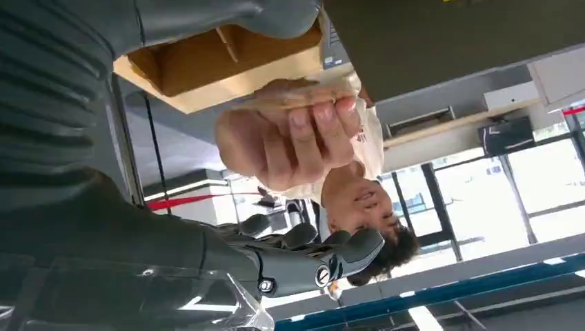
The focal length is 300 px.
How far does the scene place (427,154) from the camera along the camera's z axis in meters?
2.785

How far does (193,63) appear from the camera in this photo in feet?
1.098

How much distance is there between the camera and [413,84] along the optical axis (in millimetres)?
318

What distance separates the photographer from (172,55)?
13.42 inches

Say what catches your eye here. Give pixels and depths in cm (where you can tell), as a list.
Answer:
- thin card (304, 98)
- box (207, 65): 33.1 cm

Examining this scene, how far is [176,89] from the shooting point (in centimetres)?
33.5

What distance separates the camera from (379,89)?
0.325 m

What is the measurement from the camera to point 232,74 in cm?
32.7
